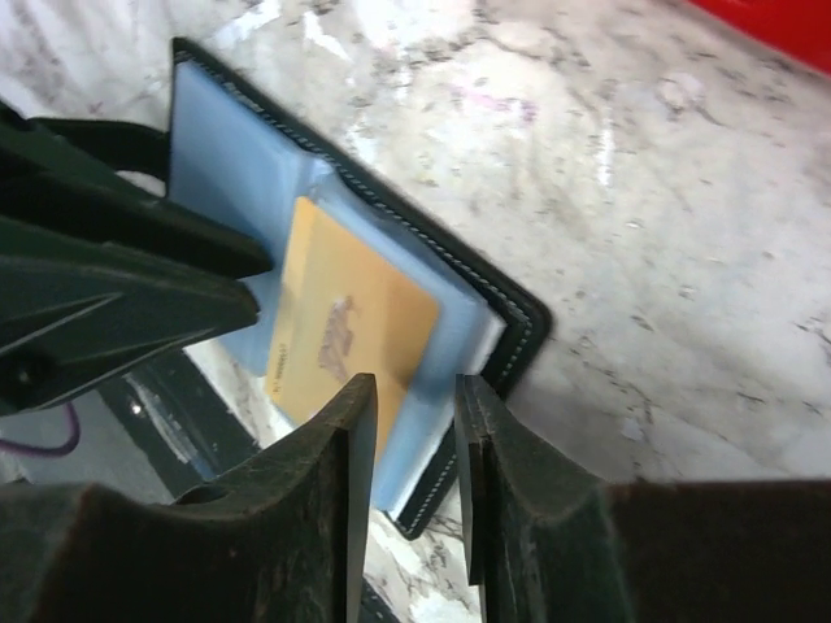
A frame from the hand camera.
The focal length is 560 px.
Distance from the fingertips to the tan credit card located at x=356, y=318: 1.1 inches.
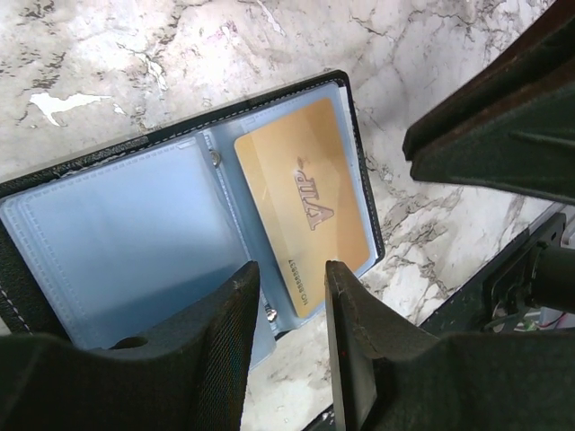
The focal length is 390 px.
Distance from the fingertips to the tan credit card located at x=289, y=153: 1.9 inches.
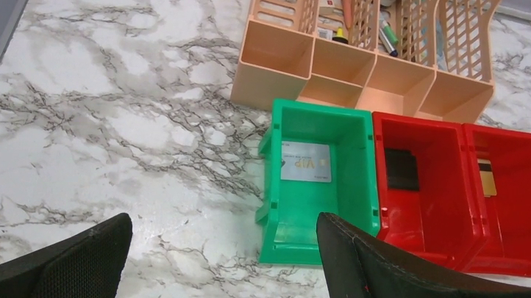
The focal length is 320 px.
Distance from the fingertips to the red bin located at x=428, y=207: 14.8 inches.
